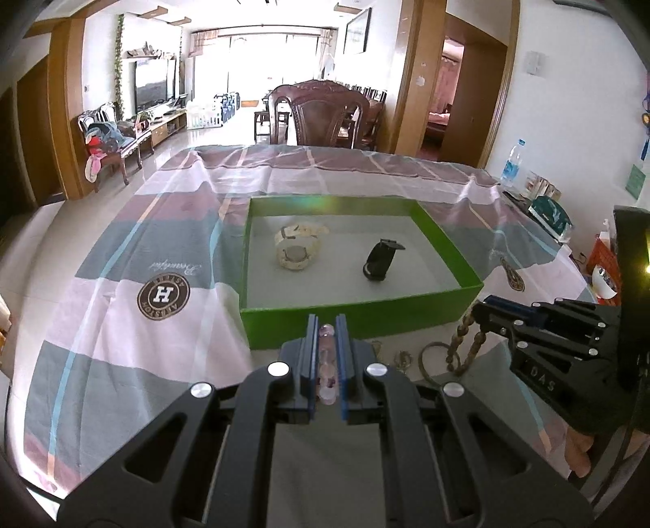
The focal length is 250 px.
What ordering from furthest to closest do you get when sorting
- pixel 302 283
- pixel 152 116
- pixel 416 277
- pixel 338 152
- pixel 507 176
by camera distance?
pixel 152 116 > pixel 507 176 > pixel 338 152 > pixel 416 277 > pixel 302 283

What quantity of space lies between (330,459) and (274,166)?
643mm

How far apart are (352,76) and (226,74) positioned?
281.4cm

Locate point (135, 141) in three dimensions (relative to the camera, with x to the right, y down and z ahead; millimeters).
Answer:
(-2402, -1471, 2225)

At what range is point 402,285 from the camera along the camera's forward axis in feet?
1.145

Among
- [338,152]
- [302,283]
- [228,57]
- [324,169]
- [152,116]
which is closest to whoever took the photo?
[302,283]

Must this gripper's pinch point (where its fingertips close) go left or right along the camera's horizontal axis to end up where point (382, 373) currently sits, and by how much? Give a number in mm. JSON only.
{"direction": "right", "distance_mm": 18}

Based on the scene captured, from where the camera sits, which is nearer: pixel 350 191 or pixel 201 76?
pixel 350 191

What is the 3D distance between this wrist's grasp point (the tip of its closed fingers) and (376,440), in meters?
0.161

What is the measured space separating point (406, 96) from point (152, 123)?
3710 millimetres

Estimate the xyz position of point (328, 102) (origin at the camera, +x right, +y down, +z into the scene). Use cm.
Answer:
(1.3, -68.3, 95.3)

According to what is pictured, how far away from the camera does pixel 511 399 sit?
212 millimetres

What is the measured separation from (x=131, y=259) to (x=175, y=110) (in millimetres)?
4914

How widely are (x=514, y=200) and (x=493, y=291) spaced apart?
0.537 metres

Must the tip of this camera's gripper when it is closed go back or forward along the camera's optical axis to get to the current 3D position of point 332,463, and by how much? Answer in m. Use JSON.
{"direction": "forward", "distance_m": 0.038}

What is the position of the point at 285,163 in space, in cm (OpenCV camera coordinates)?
(-11.1, -26.1, 65.6)

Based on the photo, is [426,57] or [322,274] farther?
[426,57]

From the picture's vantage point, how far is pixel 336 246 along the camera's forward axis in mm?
398

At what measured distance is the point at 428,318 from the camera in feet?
0.911

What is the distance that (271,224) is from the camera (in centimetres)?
38.5

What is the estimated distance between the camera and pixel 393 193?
1.934 ft

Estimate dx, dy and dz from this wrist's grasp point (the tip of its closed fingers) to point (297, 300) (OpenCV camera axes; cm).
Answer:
(-3.5, 1.9, 18.0)

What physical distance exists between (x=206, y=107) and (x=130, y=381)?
5.060 metres

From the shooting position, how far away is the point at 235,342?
0.243 metres

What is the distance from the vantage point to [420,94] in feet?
6.116

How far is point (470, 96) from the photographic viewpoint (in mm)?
2332

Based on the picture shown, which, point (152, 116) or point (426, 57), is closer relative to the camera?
point (426, 57)
